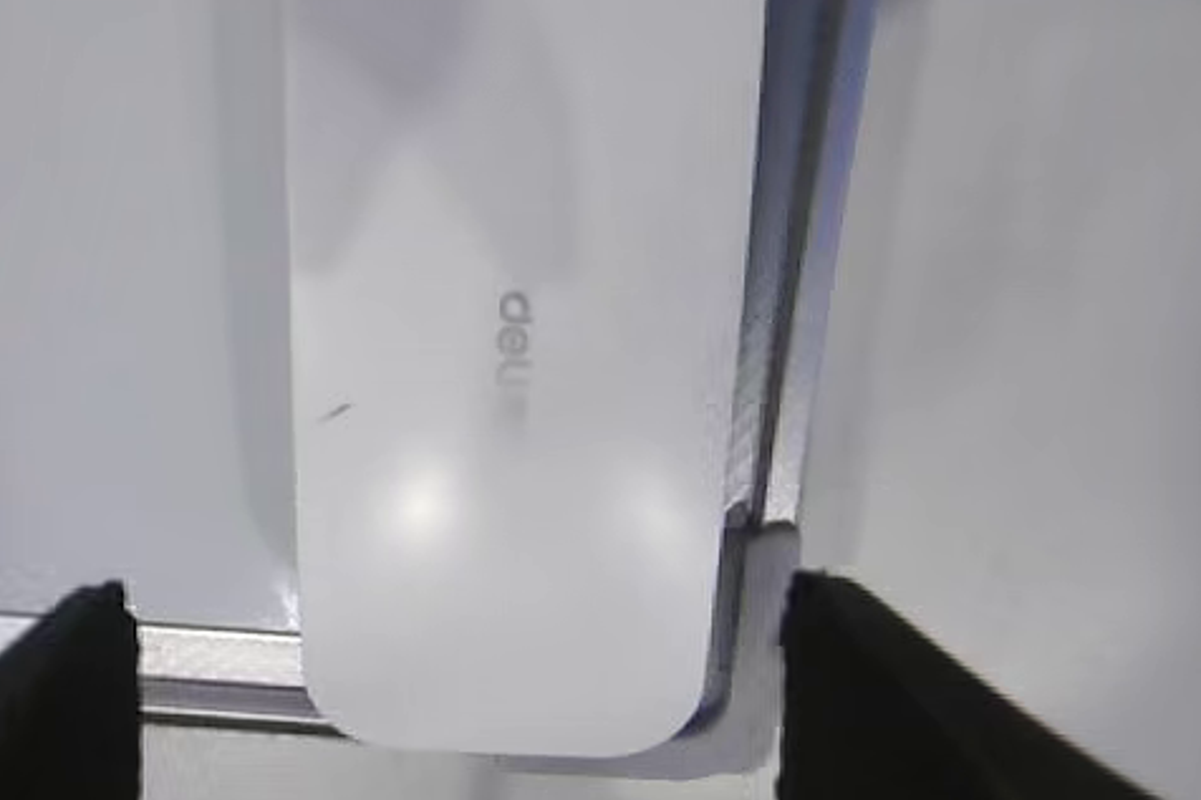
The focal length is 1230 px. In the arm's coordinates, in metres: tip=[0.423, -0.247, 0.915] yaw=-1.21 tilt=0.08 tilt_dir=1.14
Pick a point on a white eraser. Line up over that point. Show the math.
White eraser: at (508, 316)
Spot straight below the gripper: (467, 443)
Error right in the picture ≈ 0.005 m
Error up in the picture ≈ 0.017 m
Picture right, in the arm's axes = (cos(yaw), sin(yaw)) = (cos(-1.21), sin(-1.21)) = (0.353, -0.936)
Picture up, in the arm's axes = (-sin(yaw), cos(yaw)) = (0.936, 0.353)
Move = error right · picture right + error up · picture up = 0.005 · (0.353, -0.936) + 0.017 · (0.936, 0.353) = (0.018, 0.001) m
New position = tip + move = (0.423, -0.247) + (0.018, 0.001) = (0.441, -0.246) m
Distance to move = √(0.018² + 0.001²) = 0.018 m
Lined up to begin with (within 0.02 m)? 0.018 < 0.02, so yes
